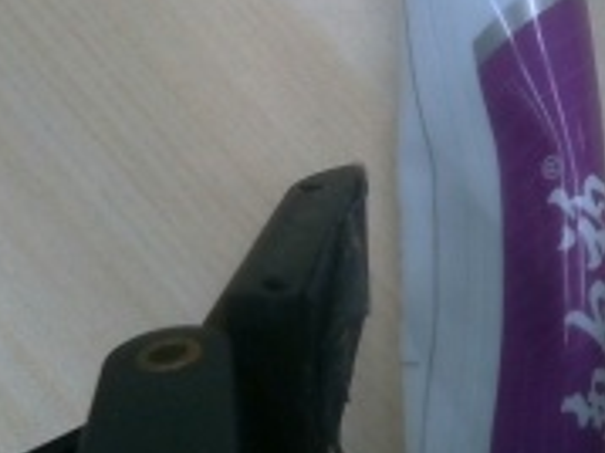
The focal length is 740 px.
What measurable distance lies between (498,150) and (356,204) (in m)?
0.022

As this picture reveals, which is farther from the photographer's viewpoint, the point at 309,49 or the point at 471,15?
the point at 309,49

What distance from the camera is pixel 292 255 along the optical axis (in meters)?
0.079

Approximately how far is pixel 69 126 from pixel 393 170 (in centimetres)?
6.0

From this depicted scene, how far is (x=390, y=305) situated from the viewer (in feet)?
0.431

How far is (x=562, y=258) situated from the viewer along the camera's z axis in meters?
0.097

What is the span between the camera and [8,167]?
0.481 feet

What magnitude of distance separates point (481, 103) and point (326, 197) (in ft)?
0.097

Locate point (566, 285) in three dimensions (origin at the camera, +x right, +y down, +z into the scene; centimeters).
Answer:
(3.6, 0.8, 9.7)

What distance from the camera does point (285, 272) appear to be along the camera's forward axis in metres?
0.076

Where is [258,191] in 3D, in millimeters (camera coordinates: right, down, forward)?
(-7, -7, 138)

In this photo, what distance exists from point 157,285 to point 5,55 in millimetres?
52

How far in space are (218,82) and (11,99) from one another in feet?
0.124

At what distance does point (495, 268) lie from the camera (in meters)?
0.102

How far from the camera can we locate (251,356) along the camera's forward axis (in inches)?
2.90

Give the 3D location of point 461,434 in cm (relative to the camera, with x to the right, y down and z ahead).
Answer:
(2.2, 2.9, 10.2)

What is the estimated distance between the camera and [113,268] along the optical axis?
0.142 metres

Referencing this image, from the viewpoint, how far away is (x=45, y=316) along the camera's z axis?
0.469 ft

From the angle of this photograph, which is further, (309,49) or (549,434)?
(309,49)

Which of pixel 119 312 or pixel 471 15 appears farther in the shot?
pixel 119 312

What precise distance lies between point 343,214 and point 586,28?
50 mm
